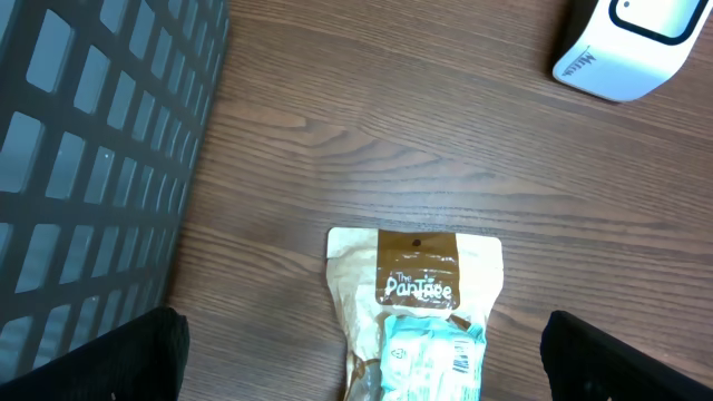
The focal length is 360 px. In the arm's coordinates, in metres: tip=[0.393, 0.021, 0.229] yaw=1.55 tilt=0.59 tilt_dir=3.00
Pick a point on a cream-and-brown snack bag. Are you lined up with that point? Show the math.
Cream-and-brown snack bag: at (417, 279)
Going straight down, the gripper lands at: (337, 273)
Offset right in the image ~ 0.065 m
Offset up in the image ~ -0.004 m
Image right, in the arm's axes = (cos(yaw), sin(yaw)) = (cos(1.55), sin(1.55)) = (0.021, 1.000)
Image up, in the arm's axes = (-sin(yaw), cos(yaw)) = (-1.000, 0.021)
Move = offset right * image right + offset up * image up = 0.065 * (0.021, 1.000) + (-0.004) * (-1.000, 0.021) = (0.005, 0.065) m
Target = tip + move = (0.393, 0.021) + (0.005, 0.065) = (0.398, 0.086) m
Distance to move = sqrt(0.005**2 + 0.065**2) = 0.065 m
Lined up (within 0.02 m)? 0.065 >= 0.02, so no
